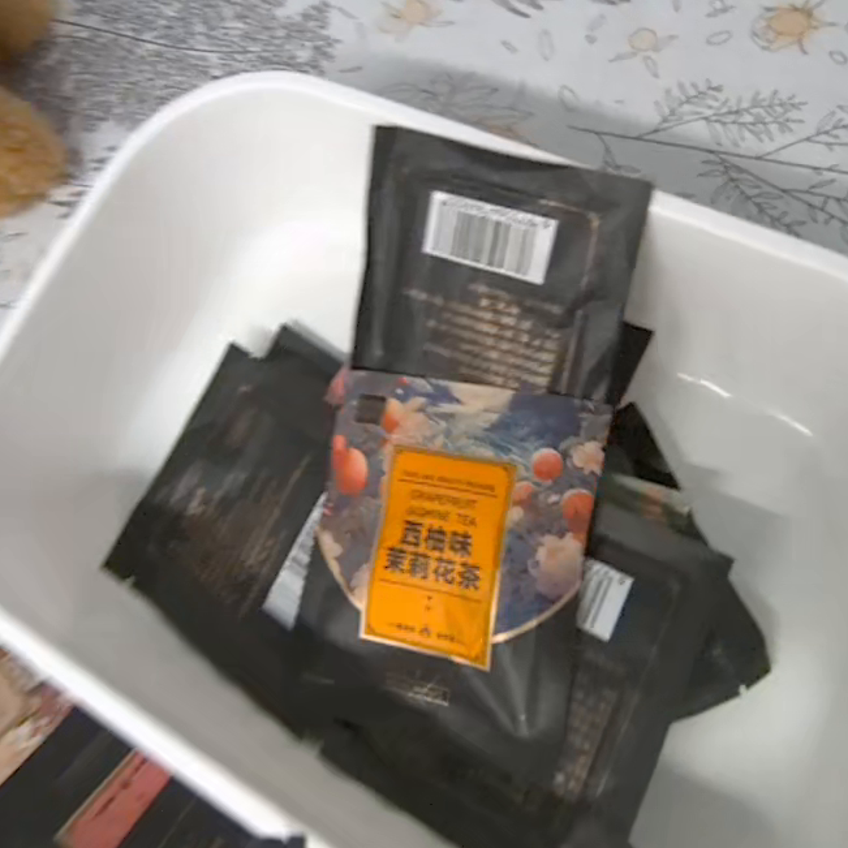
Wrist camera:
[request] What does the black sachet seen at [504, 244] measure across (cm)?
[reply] 7.3
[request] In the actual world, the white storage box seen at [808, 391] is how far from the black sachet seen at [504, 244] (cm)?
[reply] 9.1
